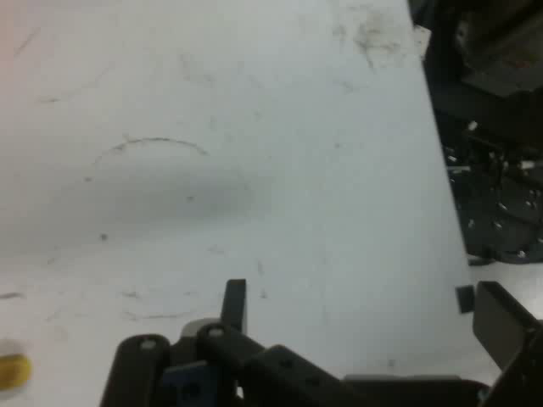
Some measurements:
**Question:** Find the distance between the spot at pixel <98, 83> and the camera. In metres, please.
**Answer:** 0.315 m

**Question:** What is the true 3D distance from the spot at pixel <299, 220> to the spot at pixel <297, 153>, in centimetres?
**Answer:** 4.4 cm

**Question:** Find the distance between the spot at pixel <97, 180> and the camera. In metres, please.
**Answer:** 0.312 m

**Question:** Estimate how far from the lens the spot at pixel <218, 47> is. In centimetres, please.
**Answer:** 33.0 cm

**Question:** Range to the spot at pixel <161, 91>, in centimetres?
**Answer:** 32.3 cm

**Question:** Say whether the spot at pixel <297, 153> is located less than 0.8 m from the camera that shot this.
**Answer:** Yes

